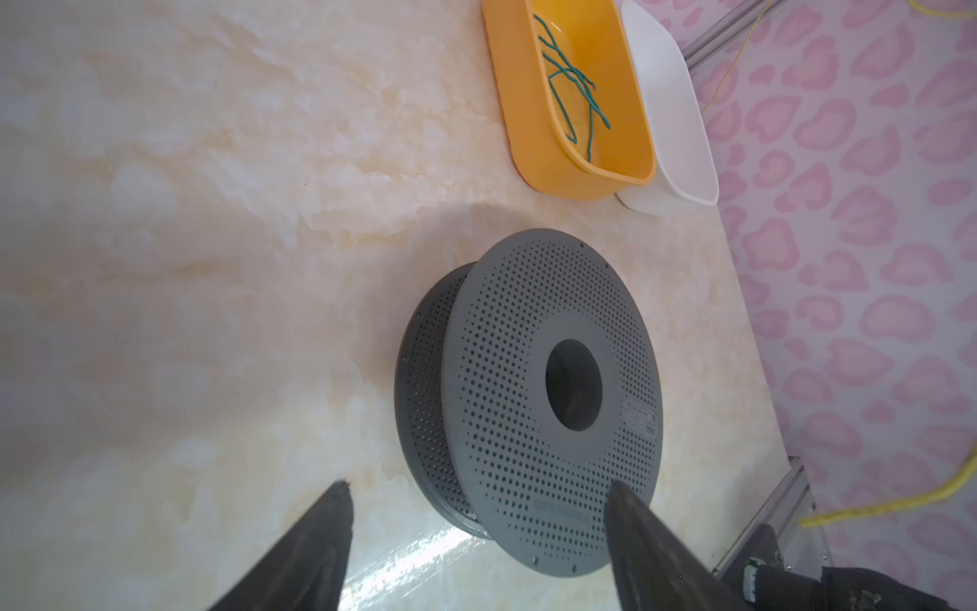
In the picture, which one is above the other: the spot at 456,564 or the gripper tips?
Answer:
The gripper tips.
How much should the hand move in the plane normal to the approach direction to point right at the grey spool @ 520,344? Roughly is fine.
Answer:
Right by 29 millimetres, down by 22 millimetres.
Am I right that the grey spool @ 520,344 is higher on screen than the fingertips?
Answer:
Yes.
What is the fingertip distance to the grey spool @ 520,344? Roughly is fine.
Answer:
115 millimetres.
